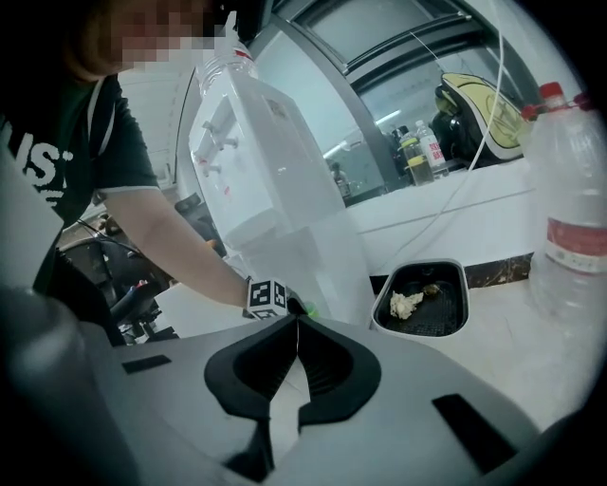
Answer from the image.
The camera sees point [286, 207] at a depth of 235 mm.
The z-distance from the camera to point [354, 118] is 551 mm.
Measured from the camera, point [413, 293] is 301 mm away.
The nearer to the camera, of point [301, 118] and point [310, 195], is point [310, 195].
Between point [206, 212] and point [231, 175], the one that comes first in depth is point [231, 175].
